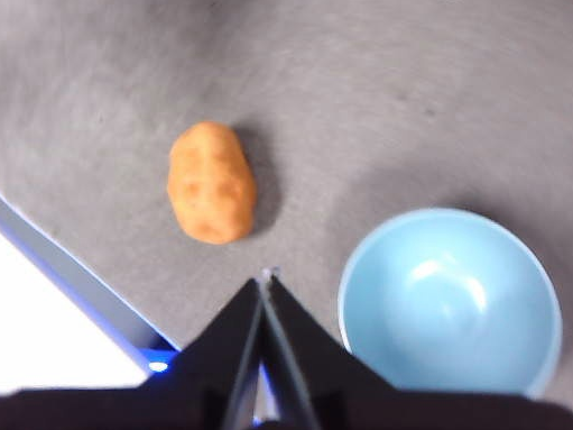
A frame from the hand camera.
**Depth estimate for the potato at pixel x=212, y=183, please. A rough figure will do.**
36 cm

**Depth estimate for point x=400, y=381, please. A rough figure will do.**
33 cm

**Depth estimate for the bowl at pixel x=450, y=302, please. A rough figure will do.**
35 cm

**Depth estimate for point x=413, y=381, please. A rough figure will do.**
33 cm

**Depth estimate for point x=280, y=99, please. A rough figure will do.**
41 cm

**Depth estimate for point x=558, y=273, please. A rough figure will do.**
34 cm

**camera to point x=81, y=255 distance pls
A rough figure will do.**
43 cm

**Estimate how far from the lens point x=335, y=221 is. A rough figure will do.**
38 cm

